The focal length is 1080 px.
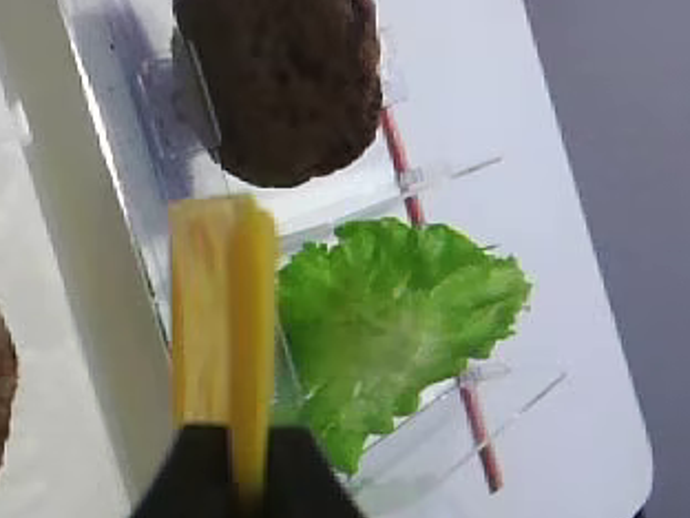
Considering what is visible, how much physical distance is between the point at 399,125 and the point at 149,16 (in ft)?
0.57

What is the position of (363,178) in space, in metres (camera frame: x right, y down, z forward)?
(0.009, -0.038, 0.516)

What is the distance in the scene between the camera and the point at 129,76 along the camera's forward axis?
399mm

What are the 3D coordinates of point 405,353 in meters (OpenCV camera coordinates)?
(0.022, 0.035, 0.404)

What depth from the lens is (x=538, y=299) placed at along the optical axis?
638 millimetres

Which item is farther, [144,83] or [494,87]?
[494,87]

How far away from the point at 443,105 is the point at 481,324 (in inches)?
8.14

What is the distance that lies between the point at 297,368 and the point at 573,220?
1.101ft

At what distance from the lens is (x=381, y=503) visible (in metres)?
0.48

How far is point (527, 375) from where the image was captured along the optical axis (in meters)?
0.61

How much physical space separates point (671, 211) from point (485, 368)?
1432mm

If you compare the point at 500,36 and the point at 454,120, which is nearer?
the point at 454,120

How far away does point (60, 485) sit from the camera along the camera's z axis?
335 mm

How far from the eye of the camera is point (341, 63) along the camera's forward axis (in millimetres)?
369

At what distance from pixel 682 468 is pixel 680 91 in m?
0.65

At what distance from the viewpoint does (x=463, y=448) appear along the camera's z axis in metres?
0.54

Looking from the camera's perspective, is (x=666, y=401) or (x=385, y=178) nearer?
(x=385, y=178)

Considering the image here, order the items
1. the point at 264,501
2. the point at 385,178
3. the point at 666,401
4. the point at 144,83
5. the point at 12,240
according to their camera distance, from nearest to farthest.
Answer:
the point at 264,501 → the point at 12,240 → the point at 144,83 → the point at 385,178 → the point at 666,401

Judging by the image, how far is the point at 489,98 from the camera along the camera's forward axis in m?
0.63

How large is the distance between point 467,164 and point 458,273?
21.4 centimetres

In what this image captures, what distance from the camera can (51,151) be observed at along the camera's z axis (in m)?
0.35

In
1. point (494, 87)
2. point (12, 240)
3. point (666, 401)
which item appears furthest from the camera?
point (666, 401)

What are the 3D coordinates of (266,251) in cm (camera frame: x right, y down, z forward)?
(-0.9, -0.1, 12.0)
